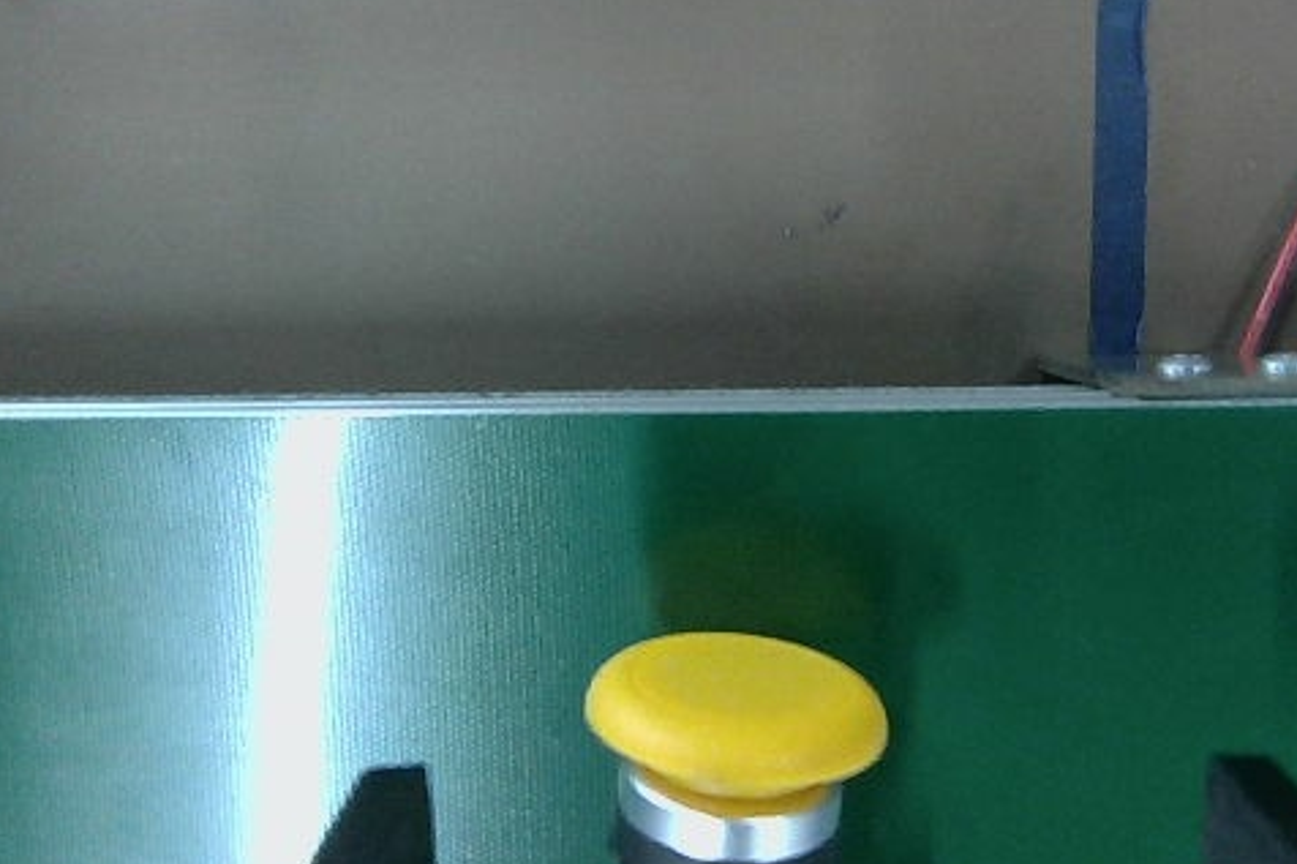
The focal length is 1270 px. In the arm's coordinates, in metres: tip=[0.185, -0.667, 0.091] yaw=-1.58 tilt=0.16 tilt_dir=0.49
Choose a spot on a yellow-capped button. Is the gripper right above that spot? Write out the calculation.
Yellow-capped button: at (726, 715)
Going straight down, the gripper lands at: (810, 783)
Error right in the picture ~ -0.011 m
Error up in the picture ~ 0.008 m
Picture right, in the arm's axes = (cos(yaw), sin(yaw)) = (cos(-1.58), sin(-1.58)) = (-0.009, -1.000)
Picture up, in the arm's axes = (-sin(yaw), cos(yaw)) = (1.000, -0.009)
Move = error right * picture right + error up * picture up = -0.011 * (-0.009, -1.000) + 0.008 * (1.000, -0.009) = (0.008, 0.011) m
Goal = tip + move = (0.185, -0.667) + (0.008, 0.011) = (0.193, -0.656) m
Length of the move = sqrt(0.008**2 + 0.011**2) = 0.014 m
Lined up (within 0.02 m)? 0.014 < 0.02, so yes
